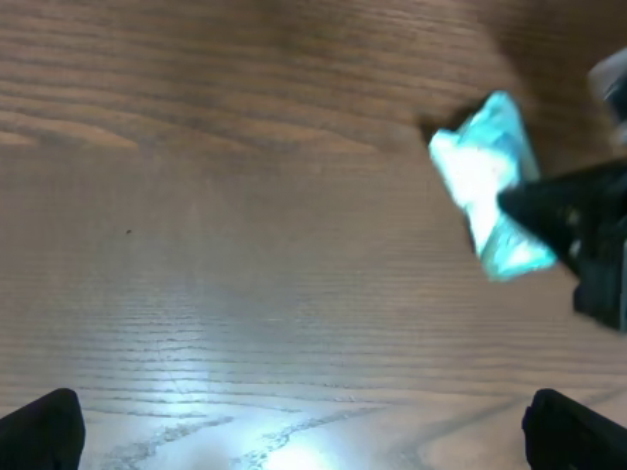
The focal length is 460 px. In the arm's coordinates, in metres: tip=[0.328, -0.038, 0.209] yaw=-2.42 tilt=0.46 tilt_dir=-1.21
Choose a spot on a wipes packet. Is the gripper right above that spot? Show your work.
Wipes packet: at (483, 157)
Spot straight below the gripper: (243, 295)
Gap right in the picture ≈ 0.161 m
Gap up in the picture ≈ 0.095 m
Picture right, in the arm's axes = (cos(yaw), sin(yaw)) = (cos(-2.42), sin(-2.42)) = (-0.751, -0.661)
Picture up, in the arm's axes = (-sin(yaw), cos(yaw)) = (0.661, -0.751)
Move = gap right × picture right + gap up × picture up = 0.161 × (-0.751, -0.661) + 0.095 × (0.661, -0.751) = (-0.058, -0.178) m
New position = tip + move = (0.328, -0.038) + (-0.058, -0.178) = (0.270, -0.216) m
Distance to move = √((-0.058)² + (-0.178)²) = 0.187 m
Lined up (within 0.02 m)? 0.187 ≥ 0.02, so no
